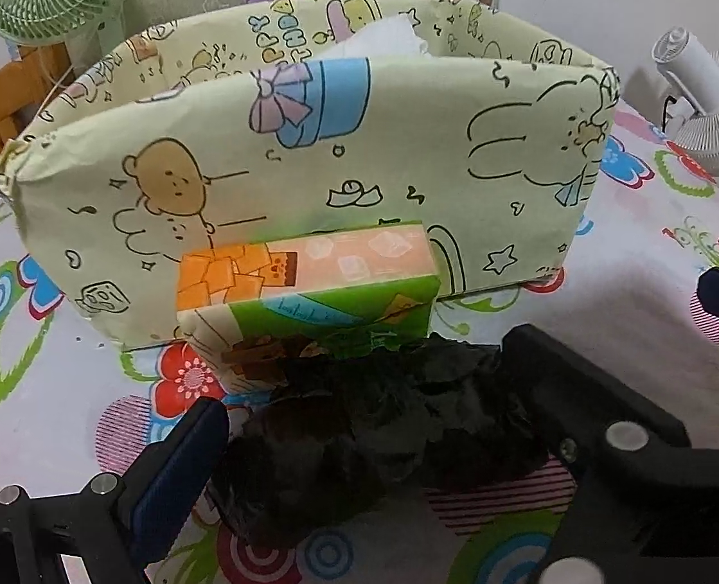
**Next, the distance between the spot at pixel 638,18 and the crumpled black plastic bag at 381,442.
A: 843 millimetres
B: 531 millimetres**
A: 843 millimetres

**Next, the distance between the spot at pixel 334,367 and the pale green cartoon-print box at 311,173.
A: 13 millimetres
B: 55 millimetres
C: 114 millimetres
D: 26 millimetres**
B: 55 millimetres

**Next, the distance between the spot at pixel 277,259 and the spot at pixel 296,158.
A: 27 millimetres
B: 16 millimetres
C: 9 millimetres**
A: 27 millimetres

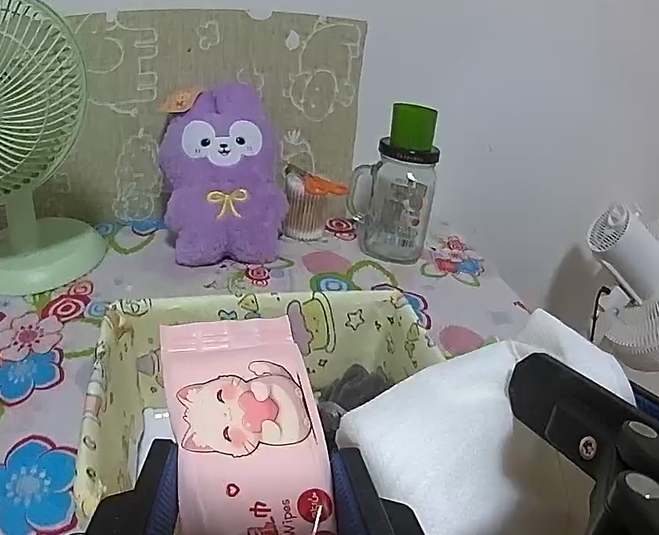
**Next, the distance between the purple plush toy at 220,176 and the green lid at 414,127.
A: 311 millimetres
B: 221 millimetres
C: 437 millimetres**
B: 221 millimetres

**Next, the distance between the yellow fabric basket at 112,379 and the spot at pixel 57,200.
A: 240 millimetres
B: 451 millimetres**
B: 451 millimetres

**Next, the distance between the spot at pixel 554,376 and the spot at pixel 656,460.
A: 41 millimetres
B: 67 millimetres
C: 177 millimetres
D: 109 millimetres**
A: 41 millimetres

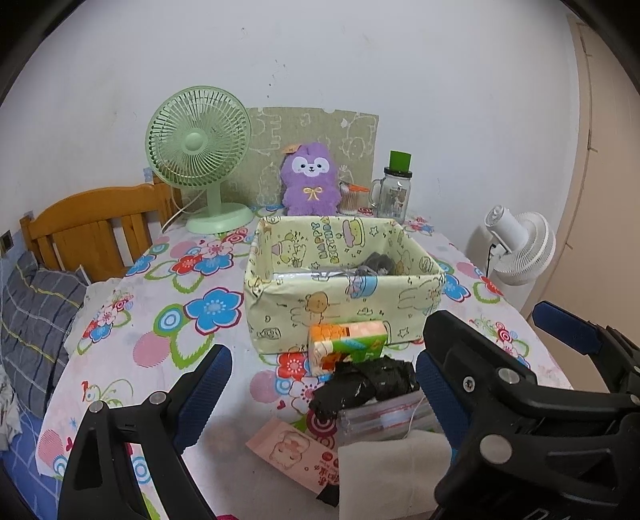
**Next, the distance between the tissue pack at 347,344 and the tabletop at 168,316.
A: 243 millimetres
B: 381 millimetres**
A: 243 millimetres

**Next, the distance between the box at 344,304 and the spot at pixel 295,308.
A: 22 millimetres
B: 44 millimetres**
B: 44 millimetres

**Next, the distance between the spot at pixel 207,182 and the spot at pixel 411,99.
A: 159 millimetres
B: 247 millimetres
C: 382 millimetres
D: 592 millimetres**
D: 592 millimetres

